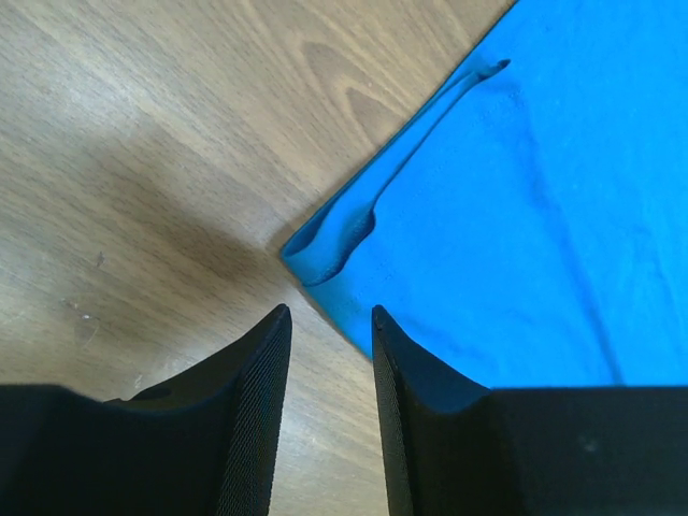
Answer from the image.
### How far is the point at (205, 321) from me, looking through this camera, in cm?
Approximately 16.1 centimetres

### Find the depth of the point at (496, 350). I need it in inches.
Approximately 9.3 inches

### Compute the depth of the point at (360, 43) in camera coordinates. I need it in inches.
Approximately 6.6 inches

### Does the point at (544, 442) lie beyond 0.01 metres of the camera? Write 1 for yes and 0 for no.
1

